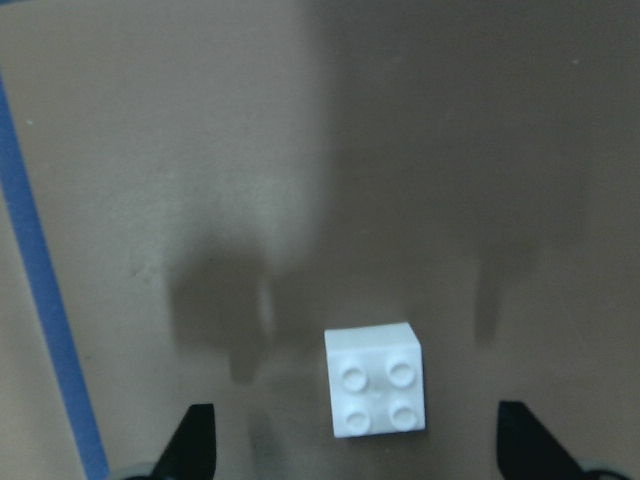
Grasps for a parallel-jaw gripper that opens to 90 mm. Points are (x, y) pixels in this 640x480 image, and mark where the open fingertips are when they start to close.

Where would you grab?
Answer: [[298, 380], [446, 364]]

